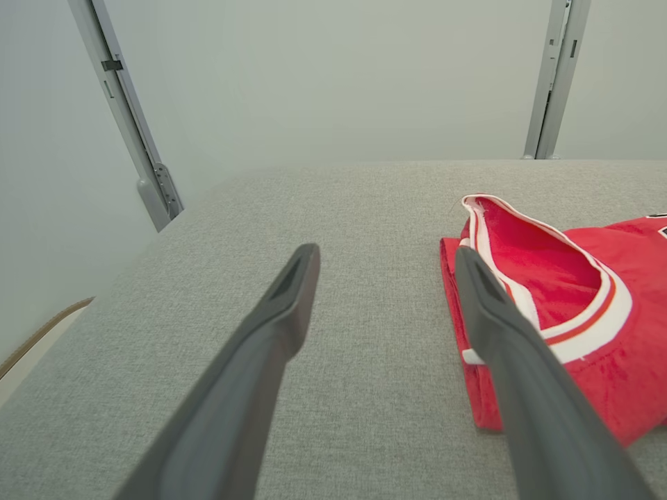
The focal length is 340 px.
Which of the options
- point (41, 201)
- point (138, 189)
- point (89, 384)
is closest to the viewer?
point (89, 384)

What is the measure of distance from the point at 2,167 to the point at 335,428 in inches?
25.60

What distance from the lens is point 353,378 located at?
0.223 meters

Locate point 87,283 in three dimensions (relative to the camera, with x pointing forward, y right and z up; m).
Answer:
(0.707, -0.472, -0.065)

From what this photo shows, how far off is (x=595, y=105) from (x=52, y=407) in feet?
3.373

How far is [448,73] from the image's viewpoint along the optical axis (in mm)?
729

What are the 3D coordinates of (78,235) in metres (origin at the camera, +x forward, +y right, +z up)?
(0.685, -0.475, 0.029)

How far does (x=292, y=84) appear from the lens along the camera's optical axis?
0.796m

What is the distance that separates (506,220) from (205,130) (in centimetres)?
83.1

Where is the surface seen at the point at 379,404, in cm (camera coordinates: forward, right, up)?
(20.8, 2.8, -9.4)

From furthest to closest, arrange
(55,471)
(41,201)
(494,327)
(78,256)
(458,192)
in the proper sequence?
(78,256) → (41,201) → (458,192) → (55,471) → (494,327)

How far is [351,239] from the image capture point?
335 mm

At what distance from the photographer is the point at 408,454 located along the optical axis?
0.615ft

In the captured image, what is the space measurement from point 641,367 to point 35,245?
78.4cm

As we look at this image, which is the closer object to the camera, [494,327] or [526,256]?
[494,327]

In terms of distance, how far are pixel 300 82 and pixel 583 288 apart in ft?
2.501

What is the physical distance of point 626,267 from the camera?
198mm

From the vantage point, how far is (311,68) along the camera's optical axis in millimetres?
769

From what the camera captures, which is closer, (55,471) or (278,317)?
(278,317)

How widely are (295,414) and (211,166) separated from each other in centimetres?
85.8

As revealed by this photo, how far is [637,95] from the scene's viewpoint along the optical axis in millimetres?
679

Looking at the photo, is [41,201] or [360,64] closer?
[41,201]

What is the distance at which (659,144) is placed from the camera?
0.728 m
